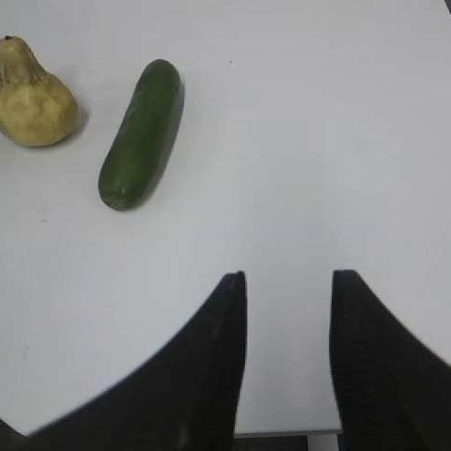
Operator: the depth at the pear? I need it in cm. Round it.
Robot: around 38 cm
Operator: I need to center on the pear. Shift left or right?
Robot: left
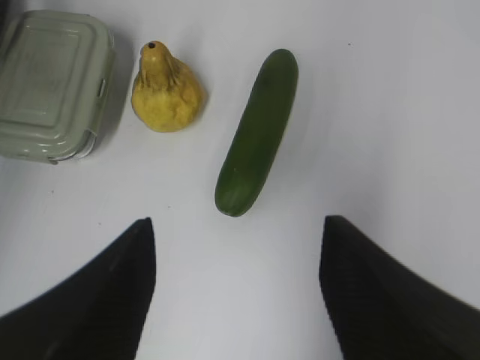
Operator: the depth at the cucumber? I need it in cm. Round it.
Robot: around 34 cm
Operator: I need to center on the pear. Shift left or right?
Robot: left
